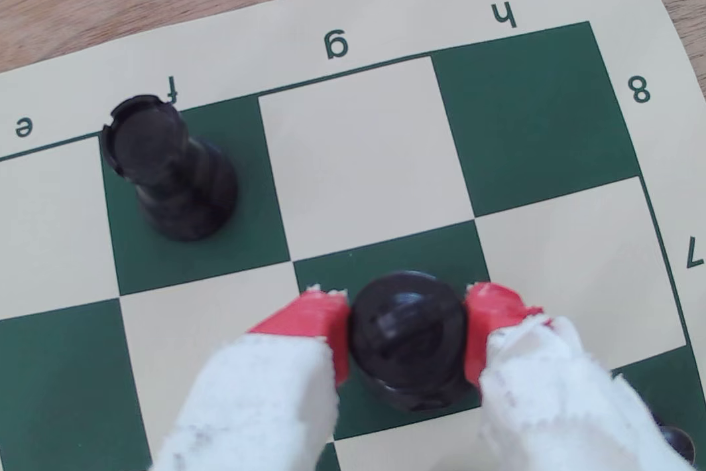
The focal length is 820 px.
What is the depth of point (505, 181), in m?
0.166
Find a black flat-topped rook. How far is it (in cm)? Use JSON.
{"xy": [166, 170], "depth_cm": 14.0}
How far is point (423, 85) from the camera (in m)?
0.173
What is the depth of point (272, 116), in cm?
17.2
